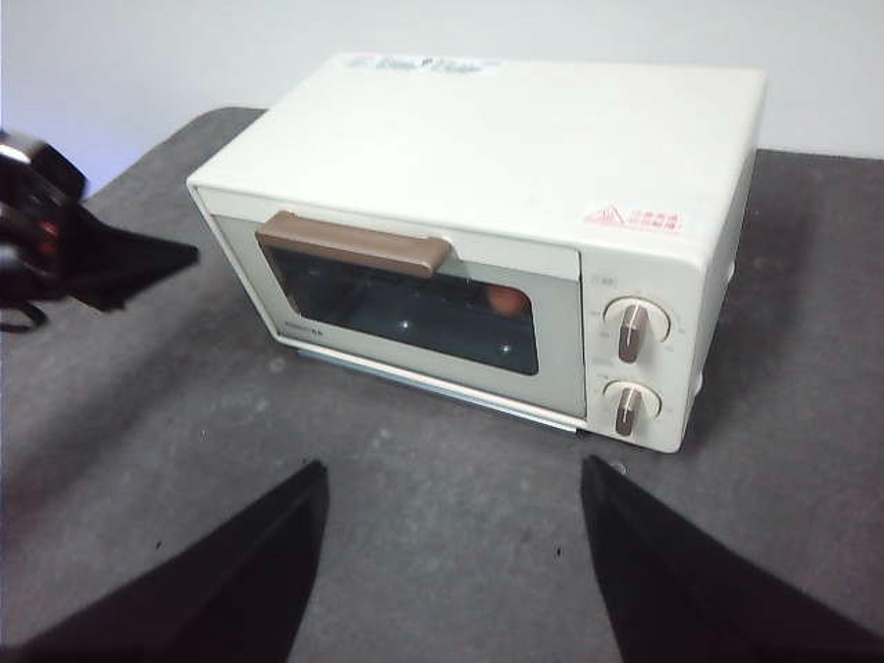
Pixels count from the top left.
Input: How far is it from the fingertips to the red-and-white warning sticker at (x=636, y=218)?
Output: 25 centimeters
